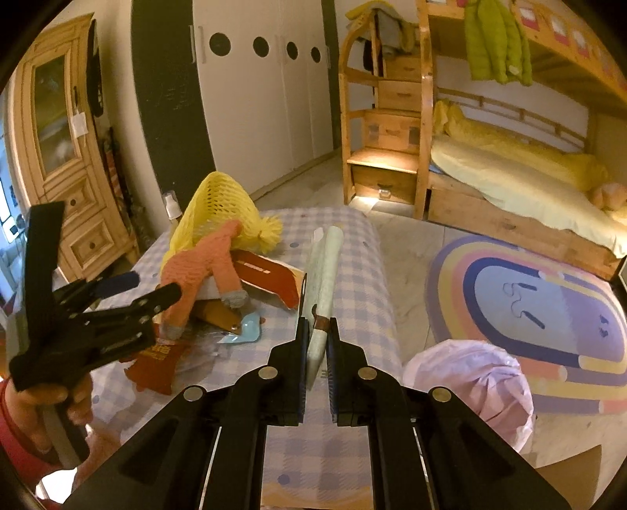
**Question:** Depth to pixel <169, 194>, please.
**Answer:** ~16.3 inches

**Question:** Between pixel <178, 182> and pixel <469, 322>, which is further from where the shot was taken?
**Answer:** pixel <178, 182>

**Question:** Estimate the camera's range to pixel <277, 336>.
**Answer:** ~9.9 inches

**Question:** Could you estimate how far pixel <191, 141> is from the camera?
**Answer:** ~39.8 inches

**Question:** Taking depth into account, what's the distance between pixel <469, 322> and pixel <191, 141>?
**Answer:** ~58.5 inches

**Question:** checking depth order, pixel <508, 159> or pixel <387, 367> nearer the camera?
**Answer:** pixel <387, 367>

